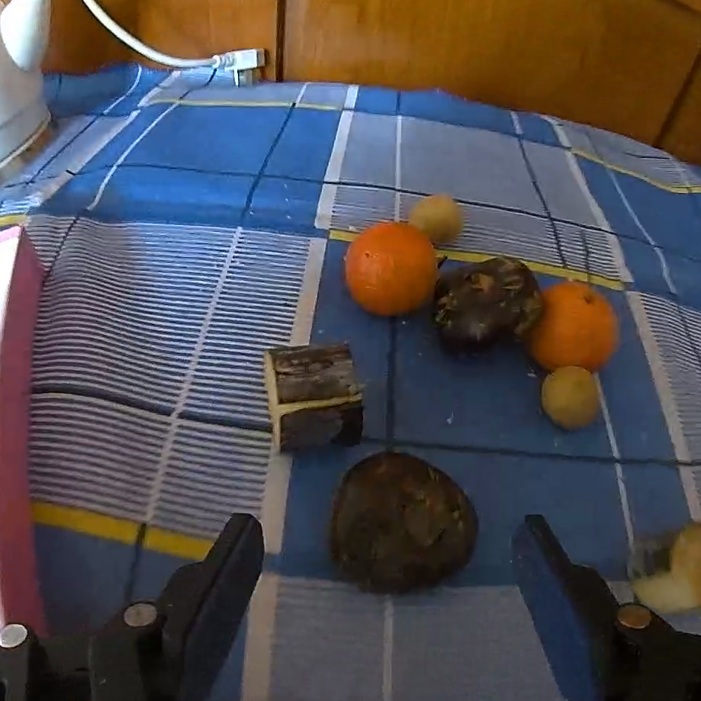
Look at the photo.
Assuming x increases rightward, does the dark wrinkled fruit at (487, 302) have a larger x-coordinate than the image's centre pixel? -> yes
Moving the center of a region of interest from the cut brown chunk at (315, 393) over to the dark wrinkled fruit at (487, 302), is the horizontal move to the right or left? -> right
Does the pink-rimmed tray at (23, 354) come after or before the image centre in a left-to-right scan? -> before
